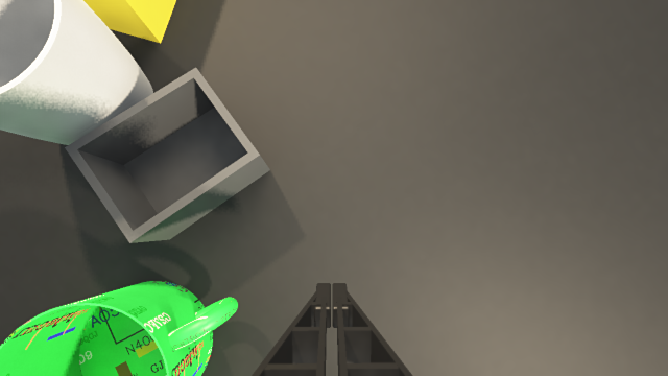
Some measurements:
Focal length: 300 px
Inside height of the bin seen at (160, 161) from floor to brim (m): 0.05
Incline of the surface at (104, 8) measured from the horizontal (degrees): 90
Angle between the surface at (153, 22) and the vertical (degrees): 0
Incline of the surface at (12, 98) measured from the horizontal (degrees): 90
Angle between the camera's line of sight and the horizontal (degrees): 81
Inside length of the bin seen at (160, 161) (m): 0.08
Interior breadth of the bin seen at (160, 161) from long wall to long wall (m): 0.06
